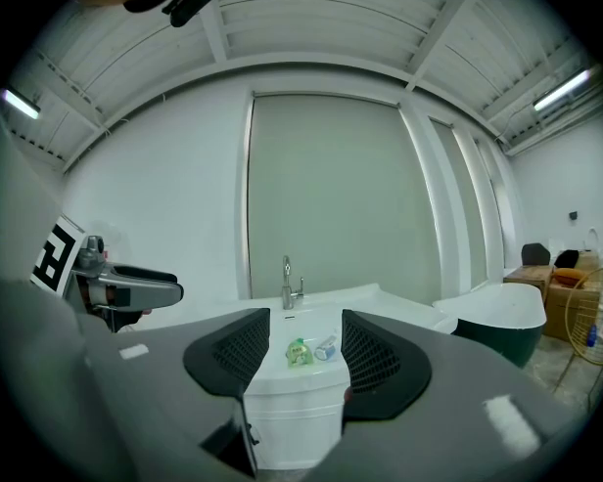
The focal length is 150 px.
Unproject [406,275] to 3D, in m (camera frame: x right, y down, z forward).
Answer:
(0.765, 0.251, 0.929)

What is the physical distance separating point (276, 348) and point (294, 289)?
36.2 cm

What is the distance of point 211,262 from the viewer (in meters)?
0.728

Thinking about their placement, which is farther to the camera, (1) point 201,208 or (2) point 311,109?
(2) point 311,109

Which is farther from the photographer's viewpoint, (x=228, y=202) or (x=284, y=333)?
(x=228, y=202)

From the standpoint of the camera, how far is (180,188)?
77.3 cm

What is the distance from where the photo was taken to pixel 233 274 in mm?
724

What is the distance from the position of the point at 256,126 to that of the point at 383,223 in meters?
1.231

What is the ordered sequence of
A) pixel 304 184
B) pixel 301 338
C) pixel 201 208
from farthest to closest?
pixel 304 184 > pixel 201 208 > pixel 301 338

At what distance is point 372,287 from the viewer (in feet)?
2.469

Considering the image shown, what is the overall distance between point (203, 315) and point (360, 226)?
42.02 inches

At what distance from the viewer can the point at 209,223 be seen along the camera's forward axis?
75.3 centimetres

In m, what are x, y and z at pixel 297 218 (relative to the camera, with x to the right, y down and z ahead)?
(-0.028, -0.142, 0.923)

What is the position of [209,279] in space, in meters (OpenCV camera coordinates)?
(-0.495, 0.206, 0.718)

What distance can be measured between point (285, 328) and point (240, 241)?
52.7 cm

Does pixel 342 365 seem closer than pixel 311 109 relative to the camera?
Yes

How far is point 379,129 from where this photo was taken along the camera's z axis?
3.515 feet

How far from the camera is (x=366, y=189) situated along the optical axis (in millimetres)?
981

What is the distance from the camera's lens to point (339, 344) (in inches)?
19.28

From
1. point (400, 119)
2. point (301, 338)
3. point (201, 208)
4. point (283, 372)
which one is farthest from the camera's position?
point (400, 119)

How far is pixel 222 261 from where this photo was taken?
0.729 m

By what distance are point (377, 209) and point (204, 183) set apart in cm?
115.5

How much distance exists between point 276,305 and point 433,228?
133.0 cm
